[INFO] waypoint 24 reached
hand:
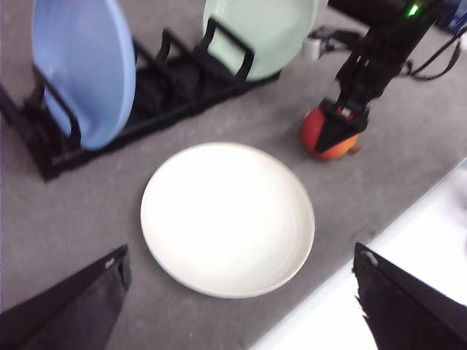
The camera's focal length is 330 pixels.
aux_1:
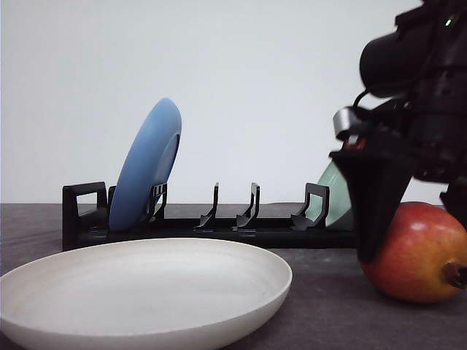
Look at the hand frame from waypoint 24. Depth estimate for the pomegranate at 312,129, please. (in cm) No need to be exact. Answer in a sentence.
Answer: Along the camera's viewing axis, the pomegranate at 312,129 is 47 centimetres out.
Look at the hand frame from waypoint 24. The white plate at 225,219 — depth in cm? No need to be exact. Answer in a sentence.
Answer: The image puts the white plate at 225,219 at a depth of 41 centimetres.
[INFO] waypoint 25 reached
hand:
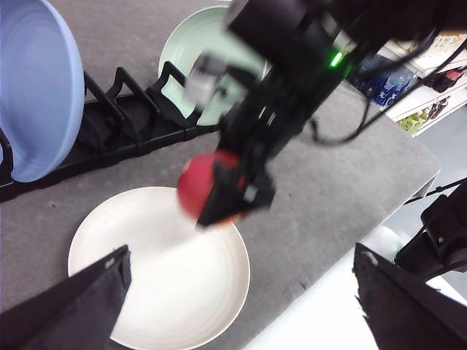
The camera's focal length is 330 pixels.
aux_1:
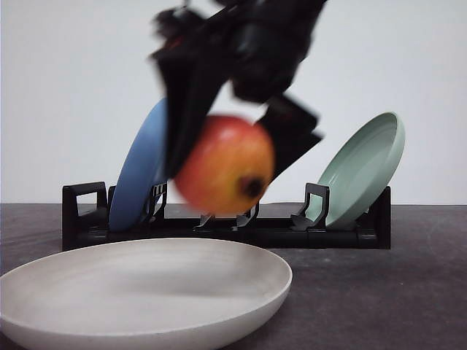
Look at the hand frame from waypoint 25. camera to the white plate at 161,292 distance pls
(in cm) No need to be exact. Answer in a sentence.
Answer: The white plate at 161,292 has a depth from the camera of 37 centimetres.
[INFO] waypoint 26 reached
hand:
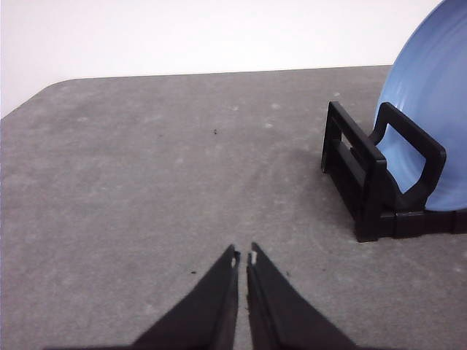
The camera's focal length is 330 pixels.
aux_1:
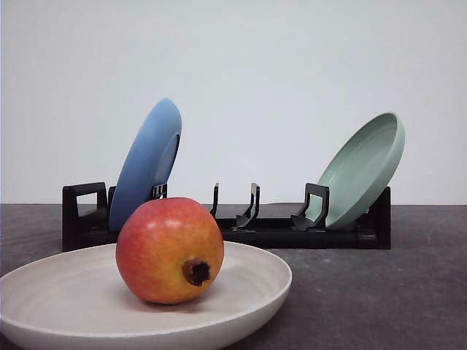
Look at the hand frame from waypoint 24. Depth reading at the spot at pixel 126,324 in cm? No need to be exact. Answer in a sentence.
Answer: From where the picture was taken, the spot at pixel 126,324 is about 33 centimetres away.
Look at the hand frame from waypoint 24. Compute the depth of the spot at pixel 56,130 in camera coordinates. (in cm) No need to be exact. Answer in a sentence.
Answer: The distance between the lens and the spot at pixel 56,130 is 41 centimetres.
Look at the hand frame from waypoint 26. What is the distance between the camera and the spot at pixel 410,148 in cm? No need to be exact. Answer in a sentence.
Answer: Measured from the camera, the spot at pixel 410,148 is 33 centimetres away.
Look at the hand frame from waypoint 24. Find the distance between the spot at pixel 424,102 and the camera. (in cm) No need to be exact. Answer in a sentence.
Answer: The camera's distance to the spot at pixel 424,102 comes out to 64 centimetres.
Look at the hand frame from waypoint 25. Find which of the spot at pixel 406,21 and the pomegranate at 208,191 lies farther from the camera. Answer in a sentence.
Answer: Between the spot at pixel 406,21 and the pomegranate at 208,191, the one lying at greater depth is the pomegranate at 208,191.
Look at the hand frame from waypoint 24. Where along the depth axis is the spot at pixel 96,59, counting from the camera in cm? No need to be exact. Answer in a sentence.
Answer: The z-distance from the camera to the spot at pixel 96,59 is 39 centimetres.
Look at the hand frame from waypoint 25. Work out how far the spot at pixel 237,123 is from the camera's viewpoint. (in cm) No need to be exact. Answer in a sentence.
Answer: The spot at pixel 237,123 appears at a camera distance of 32 centimetres.
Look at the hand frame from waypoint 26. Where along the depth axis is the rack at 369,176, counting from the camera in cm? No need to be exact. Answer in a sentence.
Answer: Seen from the camera, the rack at 369,176 lies at a depth of 25 centimetres.
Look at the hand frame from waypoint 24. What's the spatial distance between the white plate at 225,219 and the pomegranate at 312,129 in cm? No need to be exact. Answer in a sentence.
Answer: distance from the white plate at 225,219 to the pomegranate at 312,129 is roughly 18 centimetres
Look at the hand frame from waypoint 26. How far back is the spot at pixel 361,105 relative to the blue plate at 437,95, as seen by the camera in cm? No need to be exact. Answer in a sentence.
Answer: With the blue plate at 437,95 set to zero depth, the spot at pixel 361,105 sits at 19 centimetres.
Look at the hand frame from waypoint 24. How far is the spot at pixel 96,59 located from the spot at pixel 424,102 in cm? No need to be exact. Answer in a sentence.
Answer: Measured point to point, the spot at pixel 96,59 and the spot at pixel 424,102 are 58 centimetres apart.
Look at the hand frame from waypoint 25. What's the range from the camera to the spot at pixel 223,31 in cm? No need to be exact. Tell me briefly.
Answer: The spot at pixel 223,31 sits 58 centimetres from the camera.
